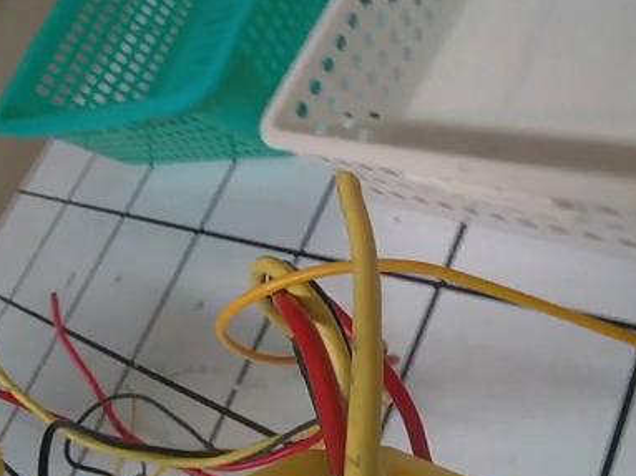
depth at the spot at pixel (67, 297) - 52.1 centimeters.
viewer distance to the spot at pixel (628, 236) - 24.6 centimeters.
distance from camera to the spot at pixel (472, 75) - 37.6 centimeters.
